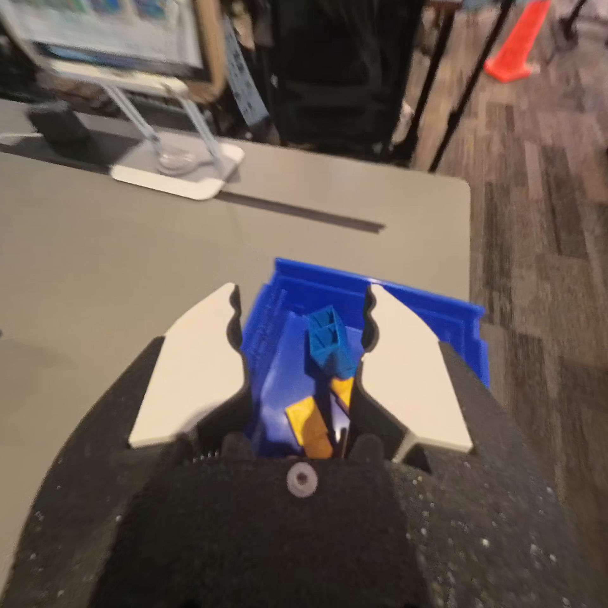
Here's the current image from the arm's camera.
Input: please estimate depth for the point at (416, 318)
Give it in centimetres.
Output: 10 centimetres
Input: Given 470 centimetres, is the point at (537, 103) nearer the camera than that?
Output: Yep
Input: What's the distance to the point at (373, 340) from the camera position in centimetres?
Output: 9 centimetres
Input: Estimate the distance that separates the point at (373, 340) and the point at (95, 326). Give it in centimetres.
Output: 41 centimetres
